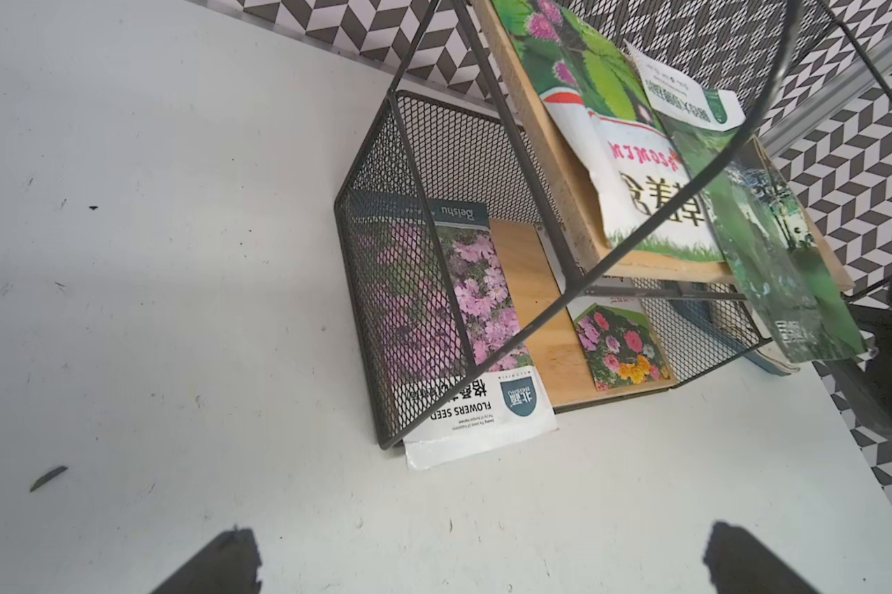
The green seed bag near (767, 260): still ahead of the fingertips after they advance 0.11m in the direction they face? Answer: yes
Is the small flower packet near (618, 348) inside 0.2m of the manipulator's finger tips? Answer: no
Q: lateral offset of the green seed bag near (767, 260) from the end effector's fingertips. [m] Answer: right by 0.163m
